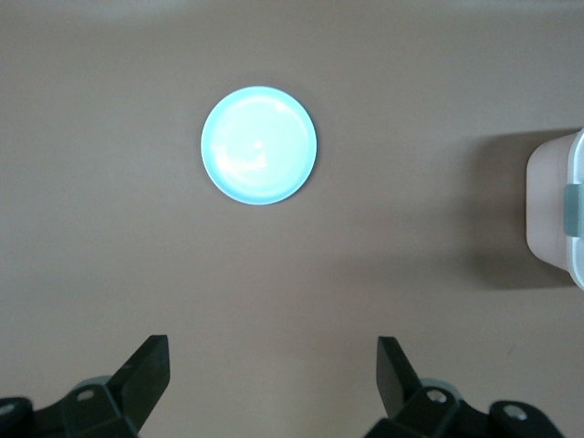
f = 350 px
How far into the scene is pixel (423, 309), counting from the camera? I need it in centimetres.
Roughly 60.3 centimetres from the viewpoint.

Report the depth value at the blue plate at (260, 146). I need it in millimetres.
I'd say 577 millimetres.

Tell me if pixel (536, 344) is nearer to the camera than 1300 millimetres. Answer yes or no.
Yes.

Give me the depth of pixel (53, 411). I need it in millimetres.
The depth is 105 millimetres.

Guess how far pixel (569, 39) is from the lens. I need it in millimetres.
The camera is 547 millimetres from pixel (569, 39).

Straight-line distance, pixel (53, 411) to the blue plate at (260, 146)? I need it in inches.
roughly 19.9 inches

